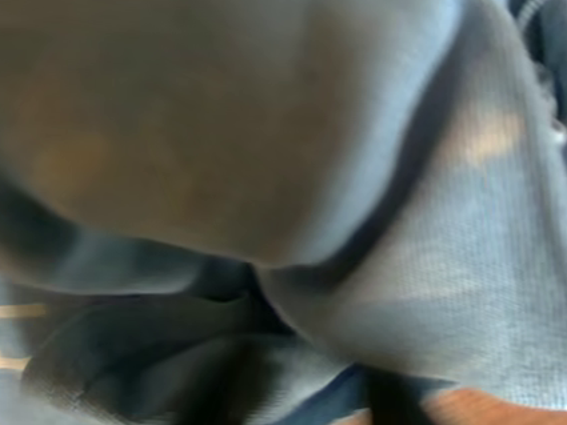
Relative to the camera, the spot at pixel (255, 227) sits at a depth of 9 centimetres.
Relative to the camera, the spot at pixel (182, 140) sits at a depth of 10 centimetres.
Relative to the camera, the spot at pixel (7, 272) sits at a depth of 11 centimetres.
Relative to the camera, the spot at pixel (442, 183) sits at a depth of 8 centimetres.
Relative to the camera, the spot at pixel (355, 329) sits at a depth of 9 centimetres.
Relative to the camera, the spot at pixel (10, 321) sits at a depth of 12 centimetres.
